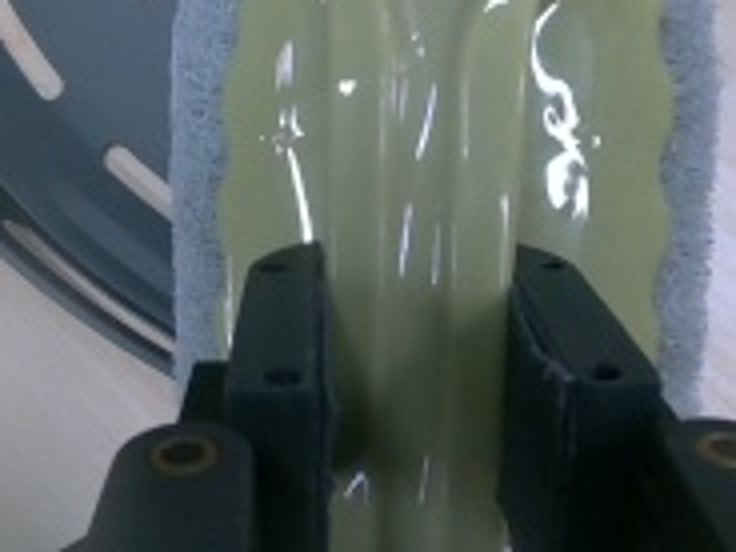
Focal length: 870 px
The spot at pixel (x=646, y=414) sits 0.079 metres from the camera.
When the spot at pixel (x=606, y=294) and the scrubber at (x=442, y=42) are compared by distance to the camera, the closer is the scrubber at (x=442, y=42).
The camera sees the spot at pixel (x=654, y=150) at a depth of 0.124 metres.
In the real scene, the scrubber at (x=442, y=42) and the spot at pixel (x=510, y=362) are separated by 0.036 metres, point to point.
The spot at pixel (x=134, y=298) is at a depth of 0.249 metres.
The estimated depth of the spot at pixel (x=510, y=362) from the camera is 0.093 metres.
